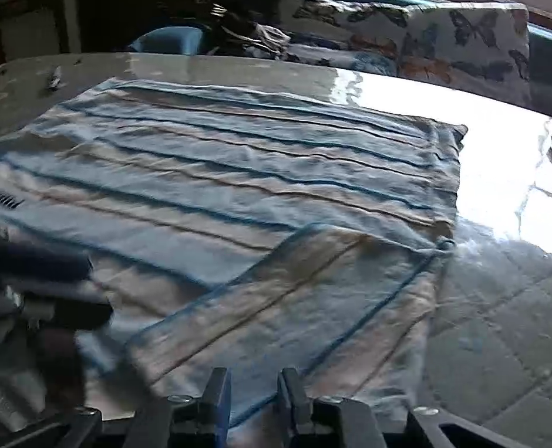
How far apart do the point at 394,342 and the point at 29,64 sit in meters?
0.824

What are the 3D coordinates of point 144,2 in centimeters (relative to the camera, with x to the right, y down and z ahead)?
(-79.1, -141.0, 239.6)

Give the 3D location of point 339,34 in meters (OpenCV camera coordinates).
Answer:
(0.285, -0.839, 1.789)

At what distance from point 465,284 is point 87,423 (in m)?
0.214

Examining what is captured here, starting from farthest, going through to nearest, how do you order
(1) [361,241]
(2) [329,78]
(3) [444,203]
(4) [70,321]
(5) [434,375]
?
(2) [329,78]
(3) [444,203]
(1) [361,241]
(5) [434,375]
(4) [70,321]

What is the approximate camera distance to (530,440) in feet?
0.491

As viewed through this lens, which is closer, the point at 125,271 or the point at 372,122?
the point at 125,271

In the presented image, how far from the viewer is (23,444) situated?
0.228 ft

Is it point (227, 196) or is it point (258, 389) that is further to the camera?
point (227, 196)

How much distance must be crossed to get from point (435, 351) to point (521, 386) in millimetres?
48

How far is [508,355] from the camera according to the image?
19.1cm

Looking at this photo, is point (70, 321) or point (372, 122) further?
point (372, 122)

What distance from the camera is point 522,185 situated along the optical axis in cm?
34.5

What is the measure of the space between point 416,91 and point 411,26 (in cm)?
140.4

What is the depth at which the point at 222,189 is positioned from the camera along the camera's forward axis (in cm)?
30.7

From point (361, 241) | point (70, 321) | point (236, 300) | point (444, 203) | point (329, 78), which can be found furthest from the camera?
point (329, 78)

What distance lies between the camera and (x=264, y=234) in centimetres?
25.6

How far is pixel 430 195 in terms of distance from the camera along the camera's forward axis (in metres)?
0.298

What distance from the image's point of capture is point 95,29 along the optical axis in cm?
253.8

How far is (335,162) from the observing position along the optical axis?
34.0 centimetres

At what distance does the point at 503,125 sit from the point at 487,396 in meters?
0.404

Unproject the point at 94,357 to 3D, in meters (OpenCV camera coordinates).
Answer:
(-0.080, 0.057, 0.174)

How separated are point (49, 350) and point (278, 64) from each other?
21.15 inches
